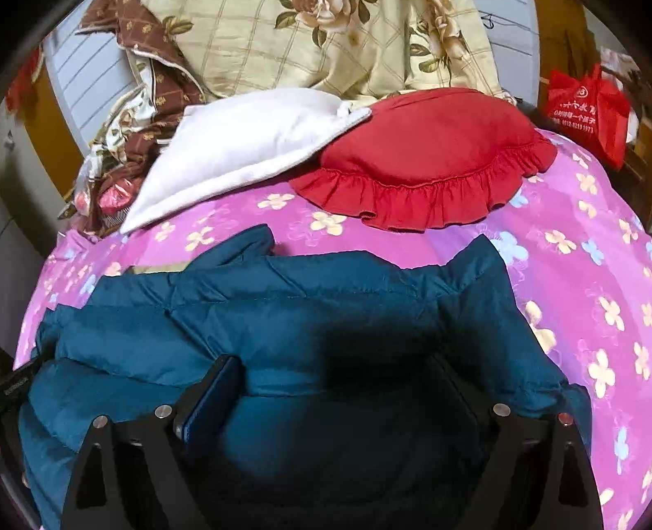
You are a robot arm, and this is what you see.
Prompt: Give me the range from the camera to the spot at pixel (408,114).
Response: 24.6cm

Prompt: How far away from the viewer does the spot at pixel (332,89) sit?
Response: 50.3cm

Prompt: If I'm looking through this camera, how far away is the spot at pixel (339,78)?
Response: 48.4cm

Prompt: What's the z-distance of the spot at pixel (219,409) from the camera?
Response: 8.5cm

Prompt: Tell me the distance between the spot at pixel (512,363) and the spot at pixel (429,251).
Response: 13.2cm

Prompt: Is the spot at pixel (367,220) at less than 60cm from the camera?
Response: yes

